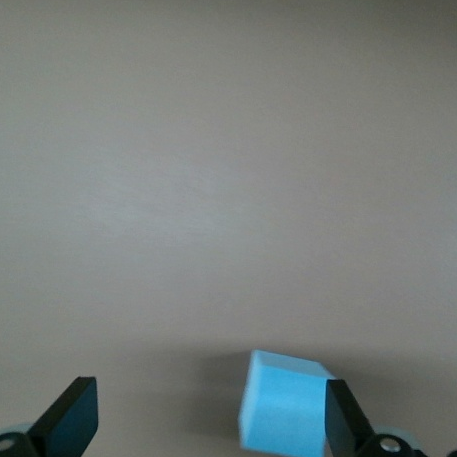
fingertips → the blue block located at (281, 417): 15.6 centimeters
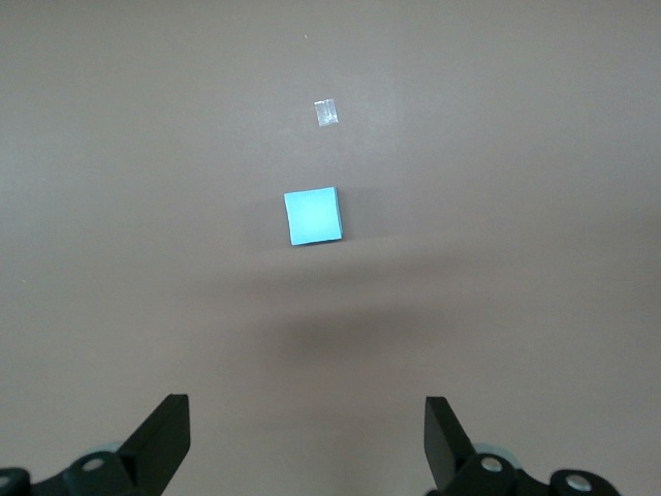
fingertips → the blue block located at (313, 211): 31.9 centimeters
